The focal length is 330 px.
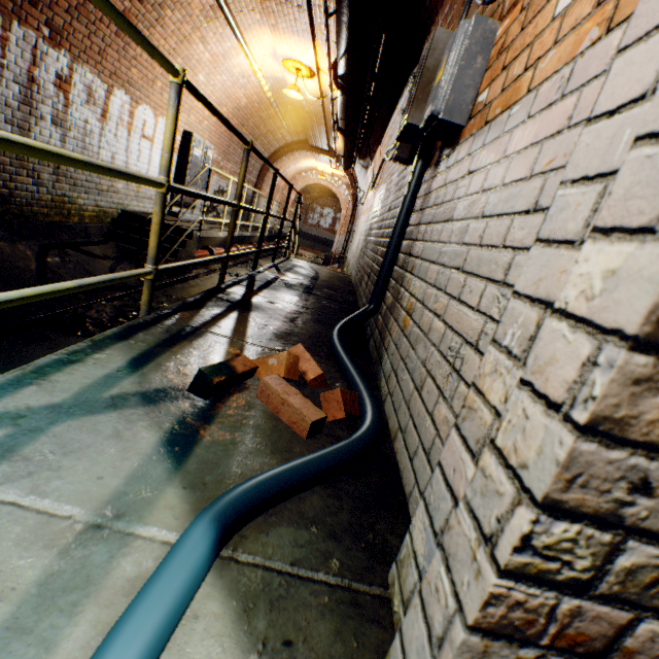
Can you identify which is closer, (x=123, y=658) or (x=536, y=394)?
(x=536, y=394)

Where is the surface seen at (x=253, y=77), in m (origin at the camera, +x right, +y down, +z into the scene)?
(-1.79, -5.96, 7.80)

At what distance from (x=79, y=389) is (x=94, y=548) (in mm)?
629

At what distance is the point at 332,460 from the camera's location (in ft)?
3.40

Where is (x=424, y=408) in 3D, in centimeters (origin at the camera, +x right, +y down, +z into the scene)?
(33, 27, 114)

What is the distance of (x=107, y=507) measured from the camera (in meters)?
0.77

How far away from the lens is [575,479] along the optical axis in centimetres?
34

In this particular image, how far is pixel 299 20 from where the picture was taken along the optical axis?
5.35 m

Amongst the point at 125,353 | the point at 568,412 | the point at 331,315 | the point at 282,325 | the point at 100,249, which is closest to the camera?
the point at 568,412

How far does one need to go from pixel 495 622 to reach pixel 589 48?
1126mm

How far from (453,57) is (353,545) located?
191 centimetres

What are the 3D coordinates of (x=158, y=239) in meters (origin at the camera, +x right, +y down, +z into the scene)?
(-0.92, -0.48, 1.77)

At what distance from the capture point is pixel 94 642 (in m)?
0.55

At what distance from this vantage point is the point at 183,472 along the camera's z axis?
0.93 metres

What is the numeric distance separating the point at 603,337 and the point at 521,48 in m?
1.31

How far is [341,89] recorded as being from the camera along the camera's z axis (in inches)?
177

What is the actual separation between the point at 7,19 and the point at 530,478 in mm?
5988

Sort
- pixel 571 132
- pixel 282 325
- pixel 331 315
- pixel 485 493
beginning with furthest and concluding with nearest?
pixel 331 315
pixel 282 325
pixel 571 132
pixel 485 493

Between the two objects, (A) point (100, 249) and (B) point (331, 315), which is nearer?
(B) point (331, 315)

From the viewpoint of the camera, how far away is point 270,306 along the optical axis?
2840 mm

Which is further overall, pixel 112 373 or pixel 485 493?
pixel 112 373

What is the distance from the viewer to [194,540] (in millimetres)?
679

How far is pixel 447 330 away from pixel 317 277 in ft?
14.1
